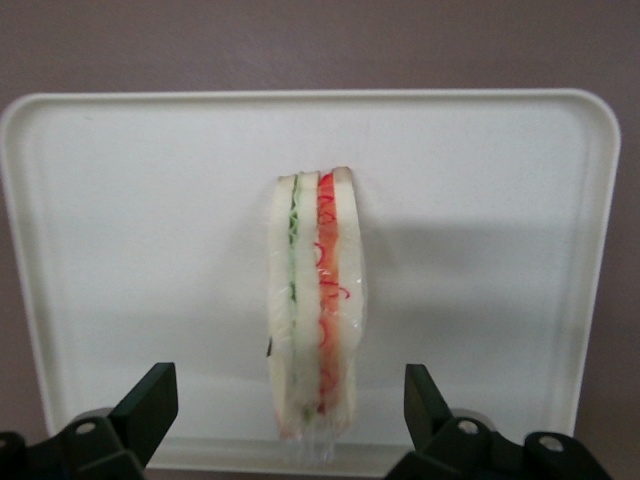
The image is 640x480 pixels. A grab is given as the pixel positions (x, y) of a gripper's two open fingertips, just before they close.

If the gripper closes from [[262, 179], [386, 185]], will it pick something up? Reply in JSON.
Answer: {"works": false, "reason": "slips"}

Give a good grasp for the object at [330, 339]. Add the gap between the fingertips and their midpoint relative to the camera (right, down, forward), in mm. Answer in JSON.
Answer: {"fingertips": [[256, 297], [383, 291]], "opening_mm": 69, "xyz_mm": [-2, 27, 212]}

